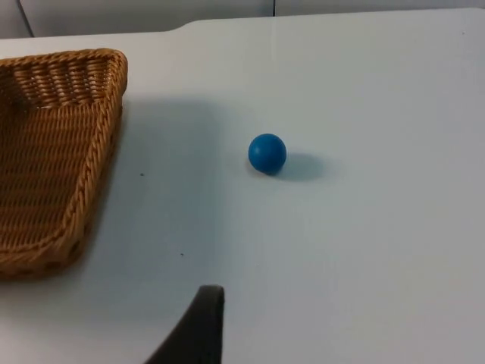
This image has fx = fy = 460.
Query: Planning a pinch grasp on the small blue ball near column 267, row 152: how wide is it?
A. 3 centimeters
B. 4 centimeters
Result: B
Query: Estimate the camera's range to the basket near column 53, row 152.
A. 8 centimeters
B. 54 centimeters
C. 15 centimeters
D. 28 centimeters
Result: B
